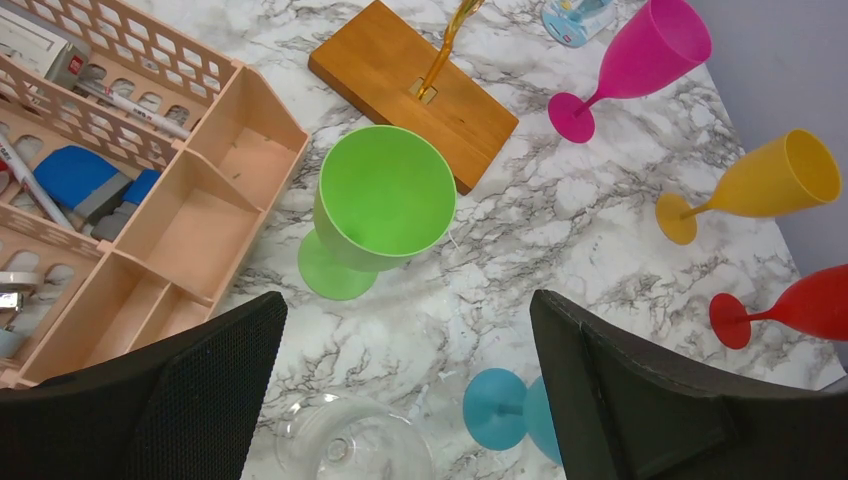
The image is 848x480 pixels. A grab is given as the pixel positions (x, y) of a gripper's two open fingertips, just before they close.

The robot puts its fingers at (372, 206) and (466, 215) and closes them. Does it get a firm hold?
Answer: Yes

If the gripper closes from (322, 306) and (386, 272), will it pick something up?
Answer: No

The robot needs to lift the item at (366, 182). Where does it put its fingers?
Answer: [[308, 198], [406, 268]]

